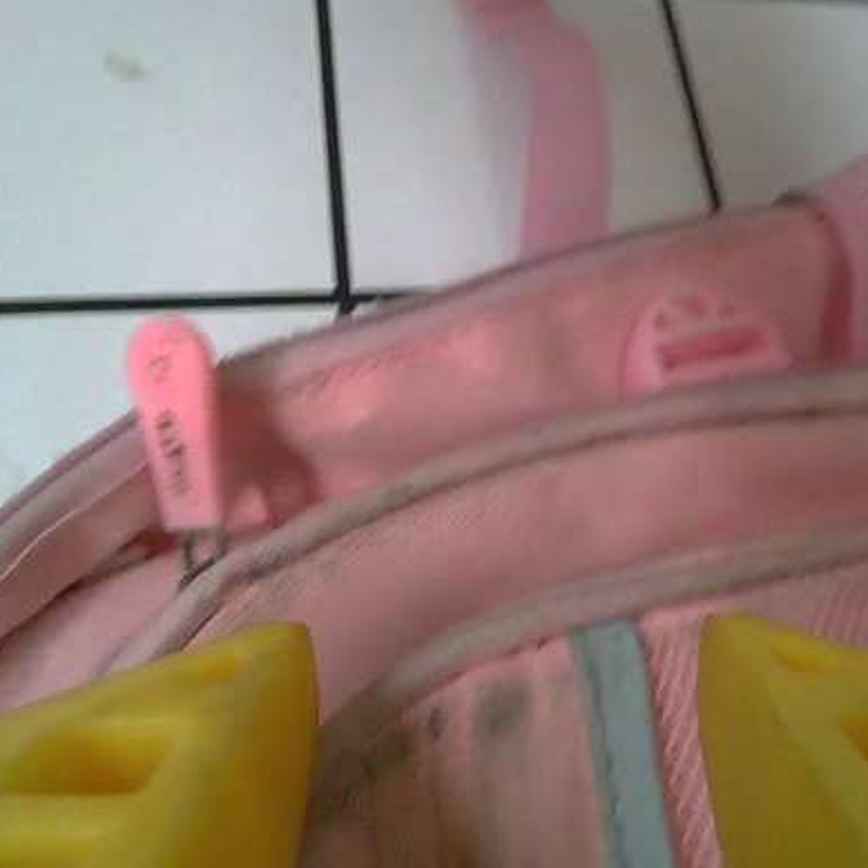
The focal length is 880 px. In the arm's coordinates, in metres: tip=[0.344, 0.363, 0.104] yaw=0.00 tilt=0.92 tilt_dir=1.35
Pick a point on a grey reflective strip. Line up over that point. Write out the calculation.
Grey reflective strip: at (605, 650)
Spot straight below the gripper: (471, 676)
Error right in the image: about 0.017 m
Error up in the image: about 0.003 m
Image right, in the arm's axes = (cos(yaw), sin(yaw)) = (cos(0.00), sin(0.00)) = (1.000, 0.000)
Image up, in the arm's axes = (-sin(yaw), cos(yaw)) = (0.000, 1.000)
Move = error right * image right + error up * image up = 0.017 * (1.000, 0.000) + 0.003 * (0.000, 1.000) = (0.017, 0.003) m
Target = tip + move = (0.344, 0.363) + (0.017, 0.003) = (0.361, 0.366) m
Length of the move = sqrt(0.017^2 + 0.003^2) = 0.017 m
Lined up before the move (within 0.02 m)? 0.017 < 0.02, so yes
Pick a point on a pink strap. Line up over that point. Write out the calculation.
Pink strap: at (512, 14)
Spot straight below the gripper: (471, 676)
Error right in the image: about 0.029 m
Error up in the image: about 0.177 m
Image right, in the arm's axes = (cos(yaw), sin(yaw)) = (cos(0.00), sin(0.00)) = (1.000, 0.000)
Image up, in the arm's axes = (-sin(yaw), cos(yaw)) = (0.000, 1.000)
Move = error right * image right + error up * image up = 0.029 * (1.000, 0.000) + 0.177 * (0.000, 1.000) = (0.029, 0.177) m
Target = tip + move = (0.344, 0.363) + (0.029, 0.177) = (0.373, 0.540) m
Length of the move = sqrt(0.029^2 + 0.177^2) = 0.179 m
Lined up before the move (within 0.02 m)? 0.179 >= 0.02, so no
